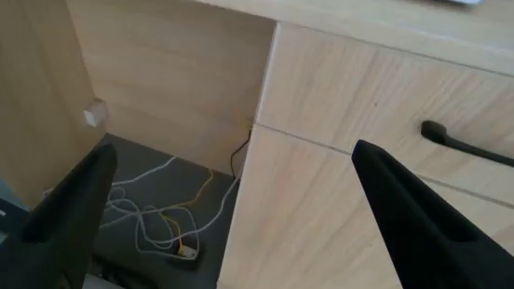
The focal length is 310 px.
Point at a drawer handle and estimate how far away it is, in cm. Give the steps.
Pixel: (434, 131)
Opposite edges: (421, 125), (495, 161)
Apparent size = sqrt((495 - 421)^2 + (161 - 125)^2) = 82 px
Real size ≈ 7.6 cm
Distance = focal length * real size / apparent size = 310 * 7.6 / 82 = 28.7 cm
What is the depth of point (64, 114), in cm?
115.6
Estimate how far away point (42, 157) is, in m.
1.122
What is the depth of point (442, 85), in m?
0.265
